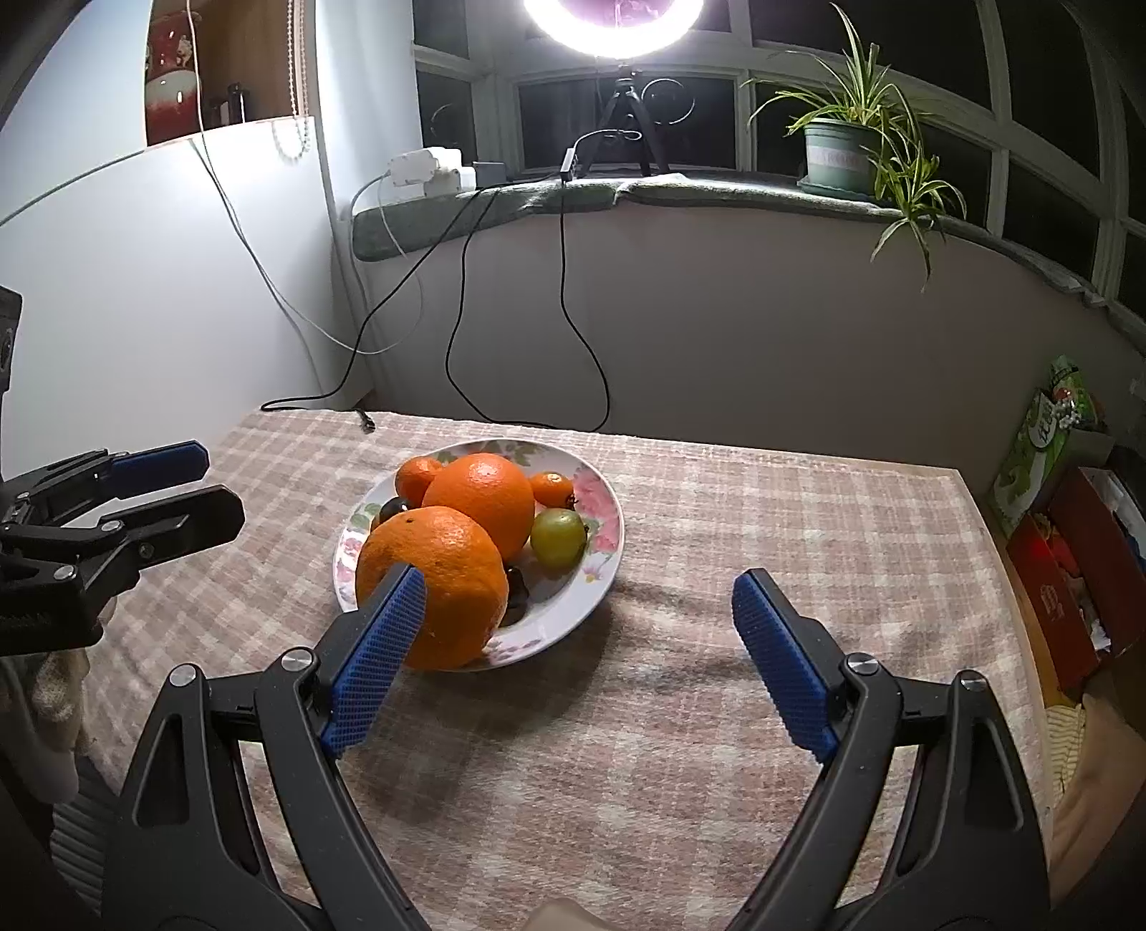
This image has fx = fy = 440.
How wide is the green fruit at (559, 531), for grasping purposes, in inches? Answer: My estimate is 1.2in.
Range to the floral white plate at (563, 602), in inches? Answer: Maybe 8.8in.
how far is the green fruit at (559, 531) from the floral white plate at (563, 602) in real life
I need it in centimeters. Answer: roughly 4.1cm
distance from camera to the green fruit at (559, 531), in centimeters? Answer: I'd say 24.4cm.
